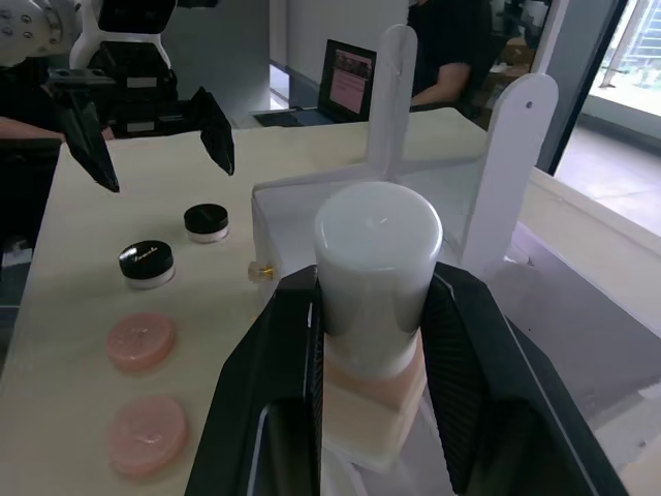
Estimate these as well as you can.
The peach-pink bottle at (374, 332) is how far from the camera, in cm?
Estimated at 8.6 cm.
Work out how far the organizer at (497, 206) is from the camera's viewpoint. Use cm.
Roughly 25.3 cm from the viewpoint.
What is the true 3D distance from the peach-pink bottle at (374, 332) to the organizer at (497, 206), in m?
0.197 m
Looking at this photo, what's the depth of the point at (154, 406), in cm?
The depth is 30.1 cm.
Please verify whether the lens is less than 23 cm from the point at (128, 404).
No.
